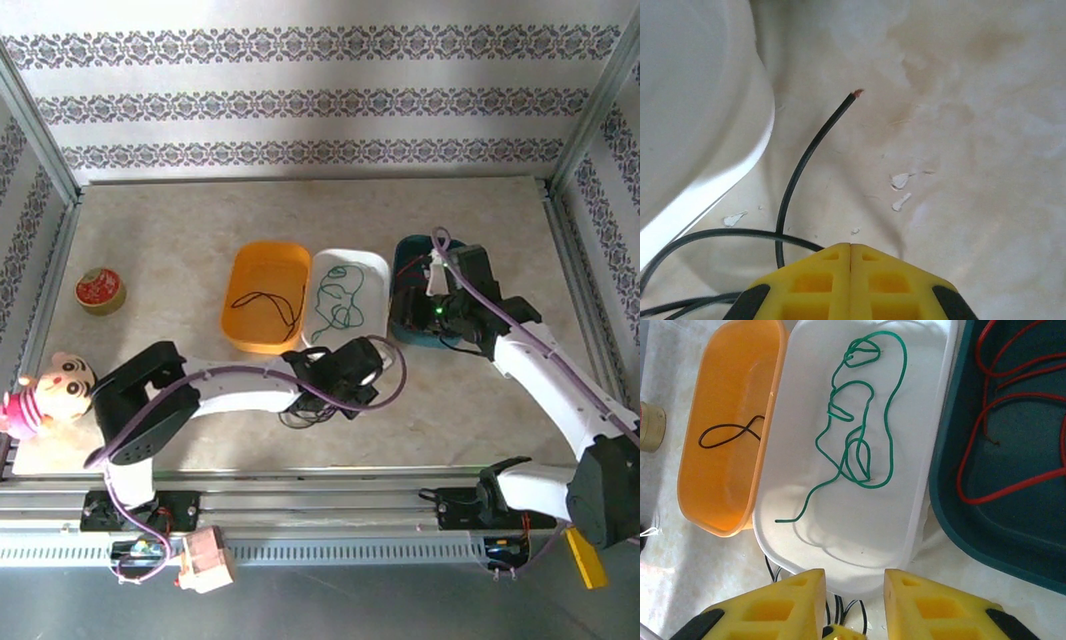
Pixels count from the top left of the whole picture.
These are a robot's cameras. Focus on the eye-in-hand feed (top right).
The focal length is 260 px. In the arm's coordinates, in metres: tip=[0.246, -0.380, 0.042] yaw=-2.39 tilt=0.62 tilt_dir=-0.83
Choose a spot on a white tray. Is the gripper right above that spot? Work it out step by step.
White tray: at (700, 133)
Spot straight below the gripper: (849, 246)
Error right in the image ≈ -0.038 m
Error up in the image ≈ 0.036 m
Image right, in the arm's axes = (cos(yaw), sin(yaw)) = (cos(-2.39), sin(-2.39)) = (-0.731, -0.683)
Image up, in the arm's axes = (-sin(yaw), cos(yaw)) = (0.683, -0.731)
Move = error right * image right + error up * image up = -0.038 * (-0.731, -0.683) + 0.036 * (0.683, -0.731) = (0.052, 0.000) m
Goal = tip + move = (0.246, -0.380) + (0.052, 0.000) = (0.298, -0.380) m
Distance to move = sqrt(0.052^2 + 0.000^2) = 0.052 m
Lined up (within 0.02 m)? 0.052 >= 0.02, so no
